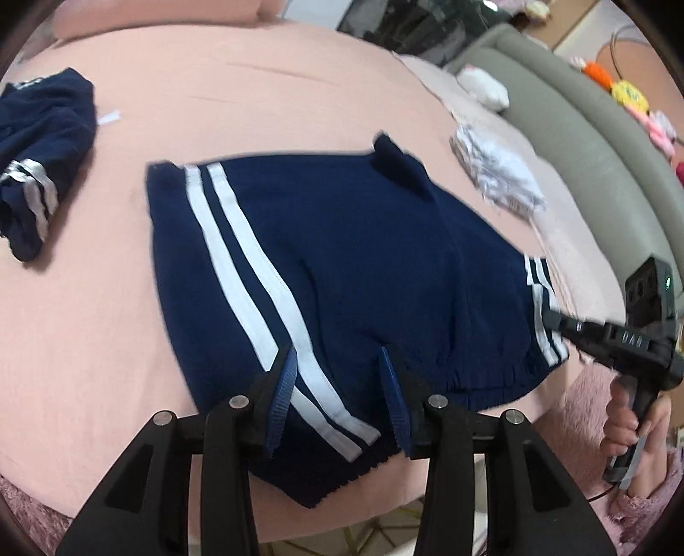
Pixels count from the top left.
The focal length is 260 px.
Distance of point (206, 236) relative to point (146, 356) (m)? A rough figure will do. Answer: Estimated: 0.08 m.
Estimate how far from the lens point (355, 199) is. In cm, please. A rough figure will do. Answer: Close to 18 cm.
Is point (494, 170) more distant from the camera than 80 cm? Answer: No
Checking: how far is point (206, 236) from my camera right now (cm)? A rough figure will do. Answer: Around 14 cm.
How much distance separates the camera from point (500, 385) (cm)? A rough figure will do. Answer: About 17 cm.
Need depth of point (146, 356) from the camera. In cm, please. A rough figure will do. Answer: 11 cm.
